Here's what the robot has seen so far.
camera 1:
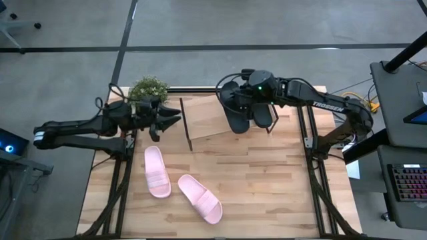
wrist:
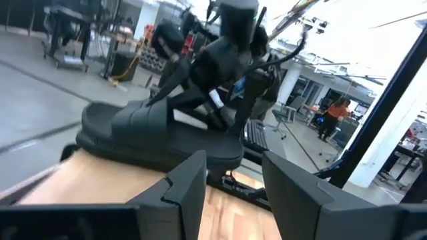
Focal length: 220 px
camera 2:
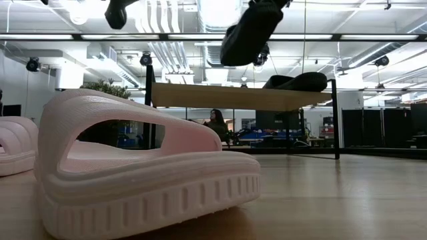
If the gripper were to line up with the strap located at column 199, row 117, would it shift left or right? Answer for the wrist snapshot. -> Going by the photo, left.
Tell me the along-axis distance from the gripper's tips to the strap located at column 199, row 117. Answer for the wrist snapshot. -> Something like 256 mm.
